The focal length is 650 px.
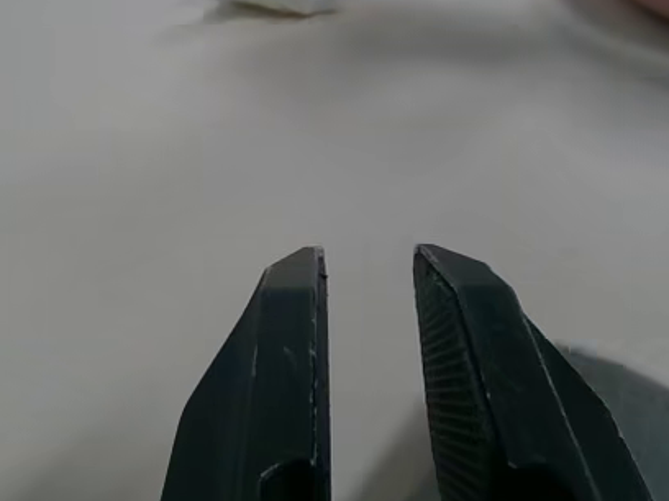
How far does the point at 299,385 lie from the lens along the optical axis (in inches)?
2.60

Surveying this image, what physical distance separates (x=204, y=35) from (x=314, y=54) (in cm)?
5.8

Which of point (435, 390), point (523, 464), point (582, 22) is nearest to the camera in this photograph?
point (523, 464)

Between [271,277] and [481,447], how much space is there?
0.04 m

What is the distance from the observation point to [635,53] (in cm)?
31.9

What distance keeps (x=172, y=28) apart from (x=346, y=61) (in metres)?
0.09

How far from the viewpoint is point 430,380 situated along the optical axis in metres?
0.09

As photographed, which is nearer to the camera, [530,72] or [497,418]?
[497,418]

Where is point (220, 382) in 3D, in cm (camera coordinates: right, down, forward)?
(-1.2, 1.4, 6.9)

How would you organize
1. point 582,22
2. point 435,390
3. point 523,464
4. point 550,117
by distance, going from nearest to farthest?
point 523,464 < point 435,390 < point 550,117 < point 582,22

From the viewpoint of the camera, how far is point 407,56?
306mm

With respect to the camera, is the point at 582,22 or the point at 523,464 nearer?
the point at 523,464

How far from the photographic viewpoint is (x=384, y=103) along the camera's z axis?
10.86 inches

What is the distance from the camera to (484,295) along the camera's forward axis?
78mm

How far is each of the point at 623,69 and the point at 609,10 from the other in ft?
0.23

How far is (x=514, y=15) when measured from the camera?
344 millimetres

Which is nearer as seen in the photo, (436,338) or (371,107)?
(436,338)

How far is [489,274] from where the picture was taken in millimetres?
83

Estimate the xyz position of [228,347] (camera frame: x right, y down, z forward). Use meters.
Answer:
(-0.012, 0.011, 0.073)

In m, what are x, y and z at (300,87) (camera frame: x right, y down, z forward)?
(-0.015, -0.072, 0.282)

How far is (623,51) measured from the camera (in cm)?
32.0

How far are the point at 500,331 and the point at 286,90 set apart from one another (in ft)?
0.74
